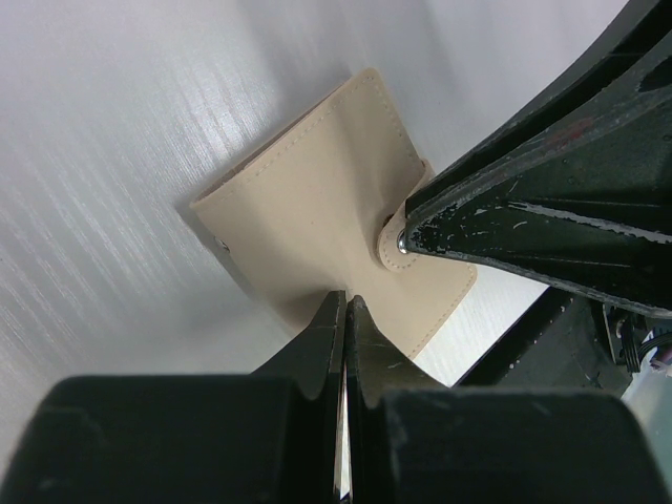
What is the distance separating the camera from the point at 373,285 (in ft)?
0.512

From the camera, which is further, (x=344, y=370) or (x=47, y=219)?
(x=47, y=219)

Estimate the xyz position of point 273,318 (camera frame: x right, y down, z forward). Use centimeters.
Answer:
(-2.5, 2.4, 15.1)

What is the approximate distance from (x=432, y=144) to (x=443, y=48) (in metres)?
0.041

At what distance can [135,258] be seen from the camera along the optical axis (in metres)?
0.123

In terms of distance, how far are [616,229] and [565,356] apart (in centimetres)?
18.2

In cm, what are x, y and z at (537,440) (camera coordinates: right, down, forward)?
(1.5, 1.4, 3.1)

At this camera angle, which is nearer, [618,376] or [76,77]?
[76,77]

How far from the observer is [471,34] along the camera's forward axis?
0.603 feet

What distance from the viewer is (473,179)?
0.121 m

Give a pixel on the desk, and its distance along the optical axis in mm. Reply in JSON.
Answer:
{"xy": [105, 104], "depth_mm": 113}

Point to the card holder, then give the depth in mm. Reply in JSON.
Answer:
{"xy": [305, 210], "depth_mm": 135}

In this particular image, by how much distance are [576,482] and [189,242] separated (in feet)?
0.401

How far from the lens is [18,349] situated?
110mm

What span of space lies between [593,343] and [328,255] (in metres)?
0.232

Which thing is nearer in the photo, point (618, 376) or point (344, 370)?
point (344, 370)

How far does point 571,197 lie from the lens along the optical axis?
11.4cm

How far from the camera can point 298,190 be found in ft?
0.436

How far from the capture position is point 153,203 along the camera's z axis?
12.3 cm
